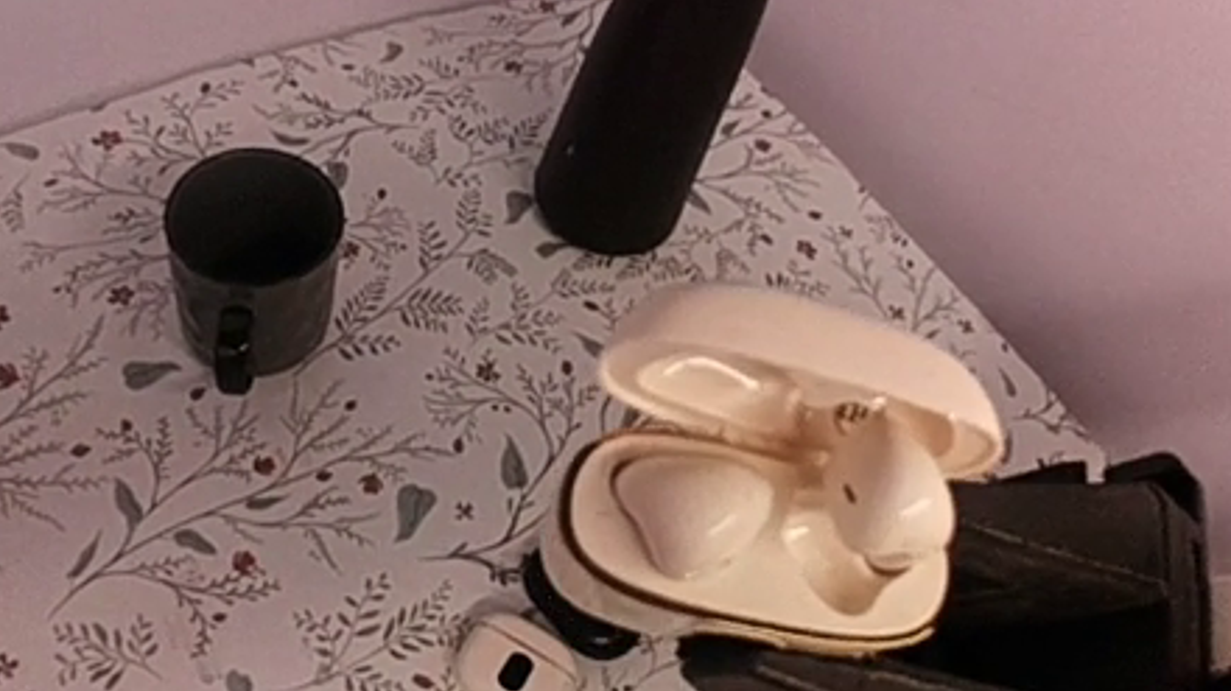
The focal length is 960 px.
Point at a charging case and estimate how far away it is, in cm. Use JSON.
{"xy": [745, 376], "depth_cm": 11.3}
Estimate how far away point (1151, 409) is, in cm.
67.9
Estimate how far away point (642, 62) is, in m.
0.496
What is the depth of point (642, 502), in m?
0.111
